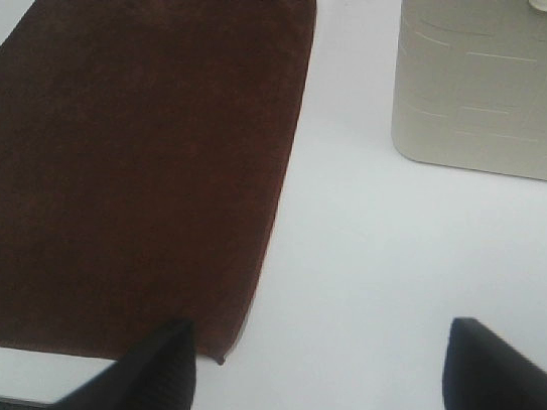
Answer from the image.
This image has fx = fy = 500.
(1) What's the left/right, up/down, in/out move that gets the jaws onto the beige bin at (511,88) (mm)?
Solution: 141 right, 34 up, 265 forward
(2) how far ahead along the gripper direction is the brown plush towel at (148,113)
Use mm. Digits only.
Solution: 385
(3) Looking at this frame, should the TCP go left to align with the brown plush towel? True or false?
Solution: True.
